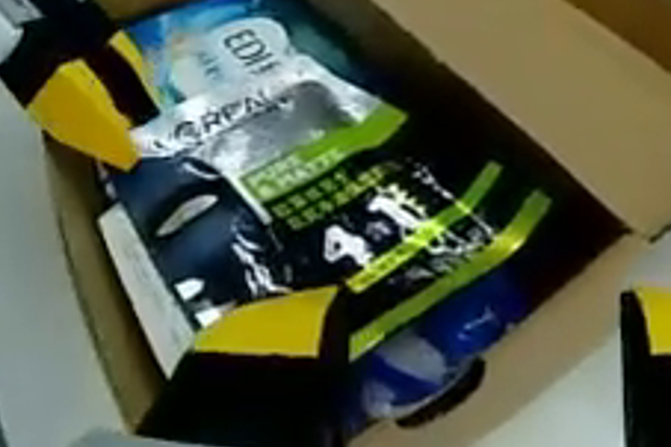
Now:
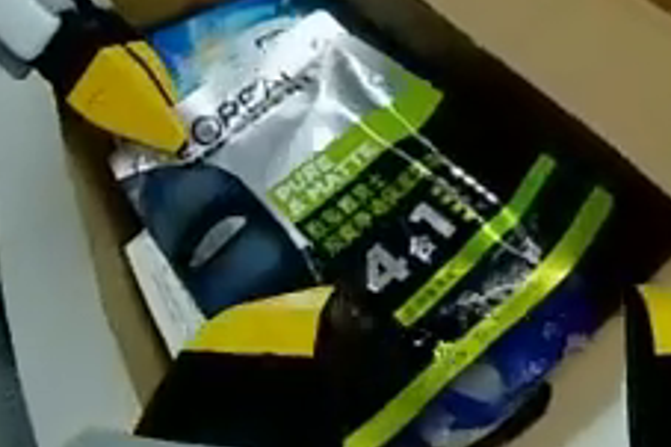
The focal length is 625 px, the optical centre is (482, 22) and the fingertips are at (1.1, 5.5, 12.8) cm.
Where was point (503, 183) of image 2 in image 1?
[456, 183]
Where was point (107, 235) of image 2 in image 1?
[83, 211]
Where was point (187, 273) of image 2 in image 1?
[154, 243]
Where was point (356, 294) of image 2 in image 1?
[313, 265]
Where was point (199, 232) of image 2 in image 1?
[170, 207]
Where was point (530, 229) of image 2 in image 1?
[476, 224]
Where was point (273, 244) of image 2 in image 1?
[239, 219]
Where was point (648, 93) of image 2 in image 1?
[589, 108]
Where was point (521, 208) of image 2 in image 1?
[470, 206]
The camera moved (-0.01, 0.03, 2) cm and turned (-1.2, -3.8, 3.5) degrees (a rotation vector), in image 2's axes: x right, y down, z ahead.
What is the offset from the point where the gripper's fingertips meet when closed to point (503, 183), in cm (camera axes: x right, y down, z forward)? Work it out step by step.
Same point in image 1: (456, 183)
Lens distortion: too large to triangulate
Depth ≈ 20.2 cm
Right of the camera = (x - centre x) * depth / focal length = (503 - 482) * 20.2 / 625 = 0.7 cm
Down from the camera = (y - centre y) * depth / focal length = (183 - 22) * 20.2 / 625 = 5.2 cm
Offset = (right, down, depth) - fingertips = (0.7, 5.2, 20.2) - (1.1, 5.5, 12.8) = (-0.4, -0.3, 7.4) cm
Would the fingertips close on that exact spot? no
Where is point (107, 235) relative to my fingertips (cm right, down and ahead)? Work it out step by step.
Same point in image 1: (83, 211)
Lens distortion: too large to triangulate
Depth ≈ 18.8 cm
Right of the camera ≈ -13.6 cm
Down from the camera ≈ 7.7 cm
Offset = (right, down, depth) - fingertips = (-13.6, 7.7, 18.8) - (1.1, 5.5, 12.8) = (-14.7, 2.2, 6.0) cm
Would the fingertips close on that exact spot? no
